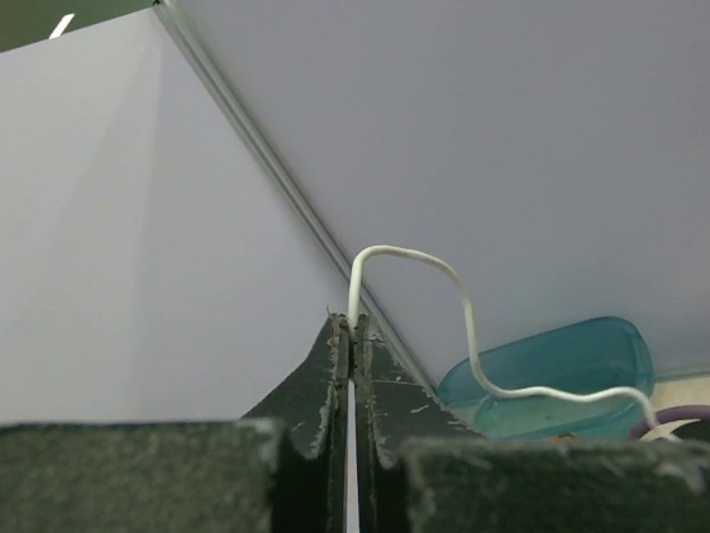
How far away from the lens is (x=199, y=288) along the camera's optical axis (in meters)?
0.864

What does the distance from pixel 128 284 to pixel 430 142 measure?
52.1 centimetres

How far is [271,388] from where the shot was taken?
0.309ft

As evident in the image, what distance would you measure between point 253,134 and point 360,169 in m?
0.214

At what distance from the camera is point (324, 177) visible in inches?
40.78

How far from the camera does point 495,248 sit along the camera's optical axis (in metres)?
0.958

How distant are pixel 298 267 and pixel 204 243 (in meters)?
0.201

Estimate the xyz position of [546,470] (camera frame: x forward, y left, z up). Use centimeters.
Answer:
(3.9, -1.3, -1.4)

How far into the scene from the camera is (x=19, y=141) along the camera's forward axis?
0.718 m

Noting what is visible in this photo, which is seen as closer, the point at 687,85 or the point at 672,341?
the point at 687,85

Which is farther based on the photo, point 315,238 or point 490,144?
point 315,238

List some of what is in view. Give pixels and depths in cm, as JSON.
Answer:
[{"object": "teal tray", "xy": [554, 380], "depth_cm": 99.6}]

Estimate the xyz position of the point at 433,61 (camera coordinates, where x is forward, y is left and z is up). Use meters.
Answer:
(0.831, -0.120, 0.314)

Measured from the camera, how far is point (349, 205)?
104.4cm

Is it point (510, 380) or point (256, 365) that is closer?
point (256, 365)

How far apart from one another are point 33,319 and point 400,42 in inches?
25.40

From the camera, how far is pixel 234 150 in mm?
1002

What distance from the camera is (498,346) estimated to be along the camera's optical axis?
106.9cm
